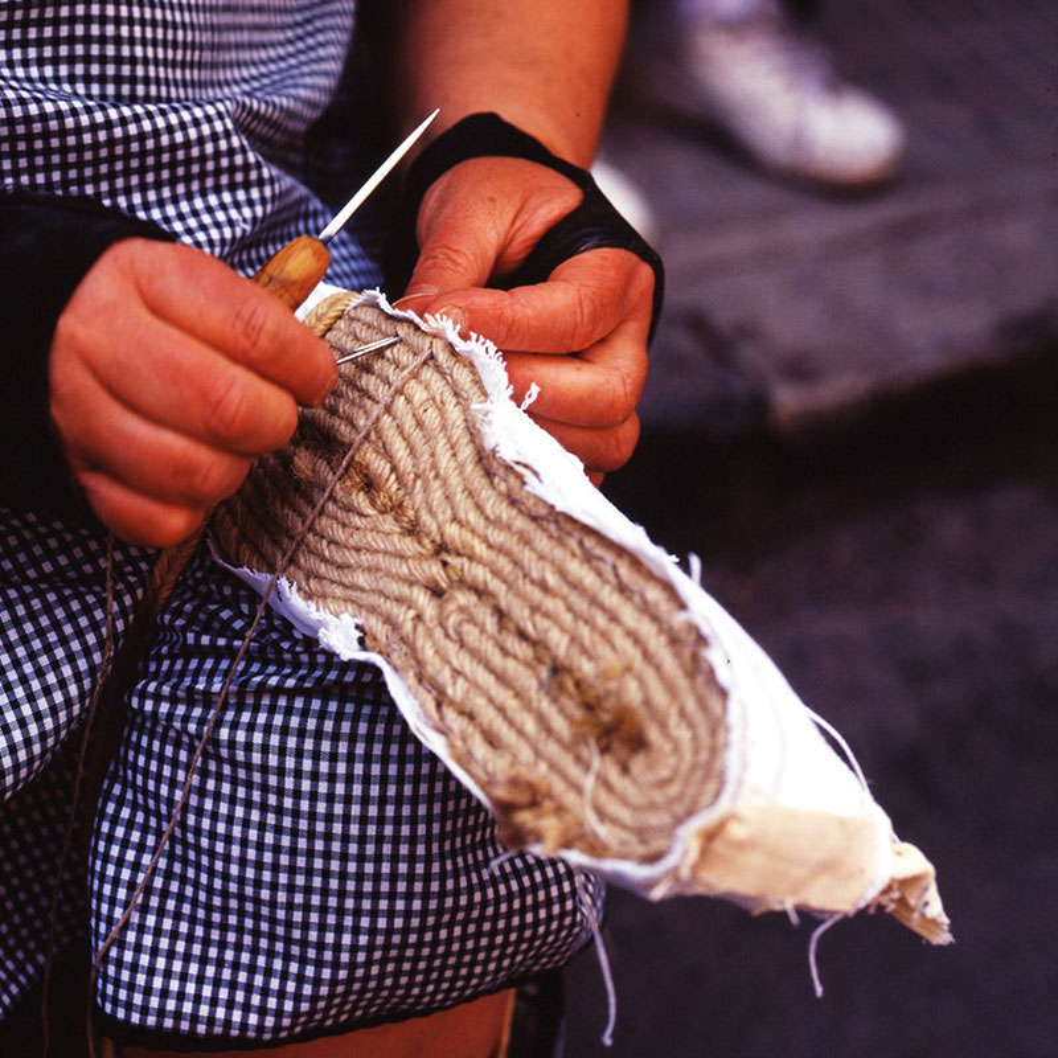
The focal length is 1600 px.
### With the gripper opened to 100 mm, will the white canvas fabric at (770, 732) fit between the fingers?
yes

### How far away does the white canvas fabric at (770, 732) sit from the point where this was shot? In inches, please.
18 in

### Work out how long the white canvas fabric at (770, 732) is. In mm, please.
245 mm

